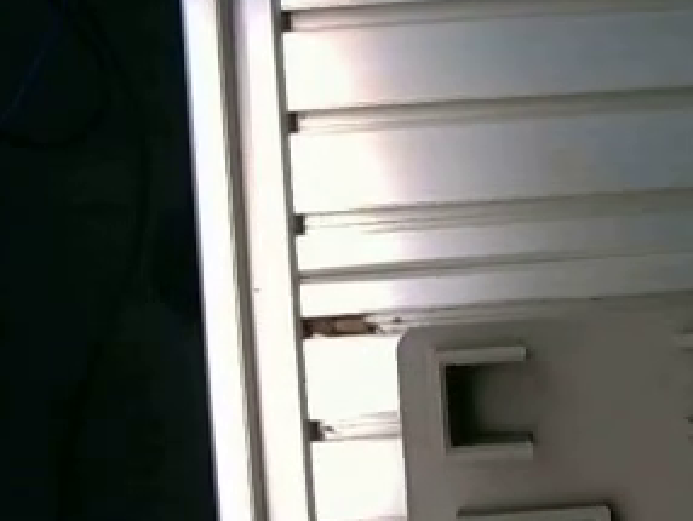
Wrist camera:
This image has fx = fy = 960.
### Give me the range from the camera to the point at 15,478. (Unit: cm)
125.0 cm.

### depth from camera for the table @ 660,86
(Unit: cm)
36.3 cm.

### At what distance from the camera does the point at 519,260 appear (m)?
0.368 m.

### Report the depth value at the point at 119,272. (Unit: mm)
1251 mm.

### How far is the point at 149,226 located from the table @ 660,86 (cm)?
95.8 cm.

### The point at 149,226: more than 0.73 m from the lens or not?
Yep.

